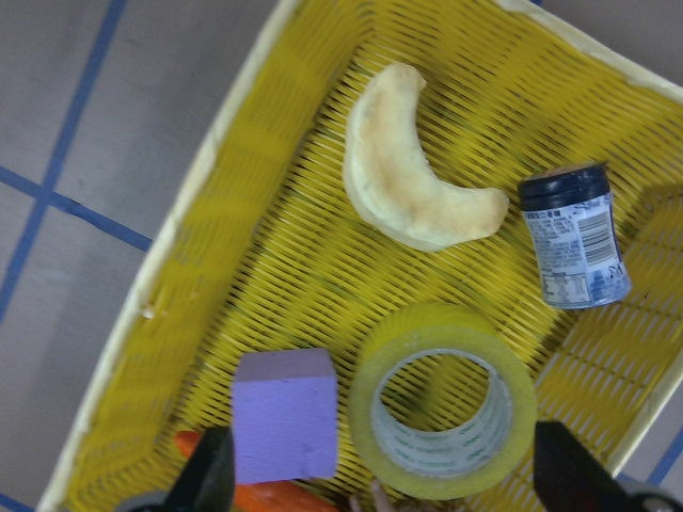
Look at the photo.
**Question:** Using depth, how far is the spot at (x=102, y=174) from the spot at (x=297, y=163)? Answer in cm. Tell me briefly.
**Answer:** Somewhere around 13.2cm.

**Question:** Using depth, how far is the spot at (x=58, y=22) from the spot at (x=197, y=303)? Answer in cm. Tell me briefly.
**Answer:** Somewhere around 20.3cm.

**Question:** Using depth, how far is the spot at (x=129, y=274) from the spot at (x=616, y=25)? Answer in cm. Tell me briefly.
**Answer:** Somewhere around 34.9cm.

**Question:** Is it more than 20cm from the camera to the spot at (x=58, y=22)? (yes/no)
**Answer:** yes

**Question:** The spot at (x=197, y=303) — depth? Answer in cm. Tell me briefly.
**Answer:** The depth is 30.8cm.

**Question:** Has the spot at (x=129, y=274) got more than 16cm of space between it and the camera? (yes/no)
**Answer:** yes

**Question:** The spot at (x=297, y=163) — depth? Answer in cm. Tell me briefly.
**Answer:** I'd estimate 31.7cm.

